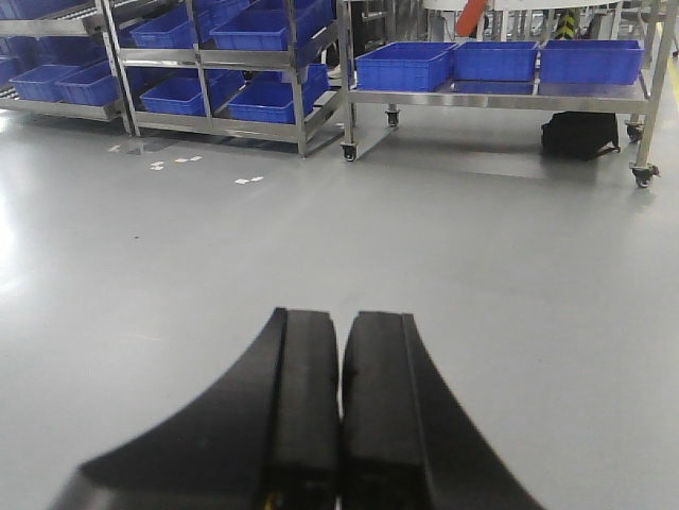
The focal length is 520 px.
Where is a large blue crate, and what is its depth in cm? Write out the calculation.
Location: (401, 66)
Edge pixels: (357, 66), (451, 66)
Apparent span = 451 - 357 = 94 px
True span ≈ 50.0 cm
Depth = focal length × true span / apparent span = 520 × 50.0 / 94 = 276.6 cm
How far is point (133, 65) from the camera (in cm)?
316.2
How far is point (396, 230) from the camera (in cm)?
206.0
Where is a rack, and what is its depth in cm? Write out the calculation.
Location: (638, 100)
Edge pixels: (345, 94), (660, 94)
Apparent span = 660 - 345 = 315 px
True span ≈ 135.4 cm
Depth = focal length × true span / apparent span = 520 × 135.4 / 315 = 223.5 cm
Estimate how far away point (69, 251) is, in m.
2.072
